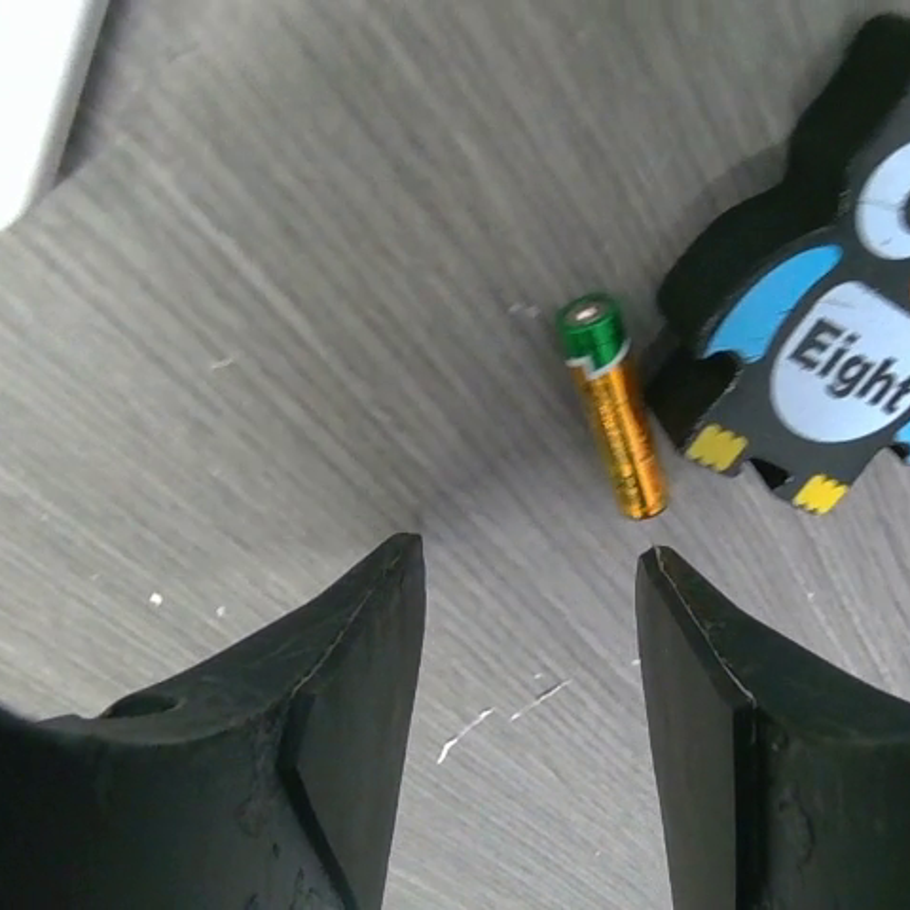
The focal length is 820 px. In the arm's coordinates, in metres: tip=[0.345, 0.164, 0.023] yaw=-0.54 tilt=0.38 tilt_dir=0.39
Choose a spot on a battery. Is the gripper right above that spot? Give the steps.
Battery: at (592, 332)
Spot straight below the gripper: (517, 519)
Gap right in the picture ≈ 0.011 m
Gap up in the picture ≈ 0.043 m
Picture right, in the arm's axes = (cos(yaw), sin(yaw)) = (cos(-0.54), sin(-0.54)) = (0.858, -0.514)
Picture up, in the arm's axes = (-sin(yaw), cos(yaw)) = (0.514, 0.858)
Move = gap right × picture right + gap up × picture up = 0.011 × (0.858, -0.514) + 0.043 × (0.514, 0.858) = (0.032, 0.031) m
Goal = tip + move = (0.345, 0.164) + (0.032, 0.031) = (0.377, 0.195) m
Distance to move = √(0.032² + 0.031²) = 0.045 m
Lined up (within 0.02 m)? 0.045 ≥ 0.02, so no
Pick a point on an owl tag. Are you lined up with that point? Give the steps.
Owl tag: at (844, 294)
Spot straight below the gripper: (517, 519)
Gap right in the picture ≈ 0.046 m
Gap up in the picture ≈ 0.050 m
Picture right, in the arm's axes = (cos(yaw), sin(yaw)) = (cos(-0.54), sin(-0.54)) = (0.858, -0.514)
Picture up, in the arm's axes = (-sin(yaw), cos(yaw)) = (0.514, 0.858)
Move = gap right × picture right + gap up × picture up = 0.046 × (0.858, -0.514) + 0.050 × (0.514, 0.858) = (0.065, 0.019) m
Goal = tip + move = (0.345, 0.164) + (0.065, 0.019) = (0.410, 0.183) m
Distance to move = √(0.065² + 0.019²) = 0.068 m
Lined up (within 0.02 m)? 0.068 ≥ 0.02, so no
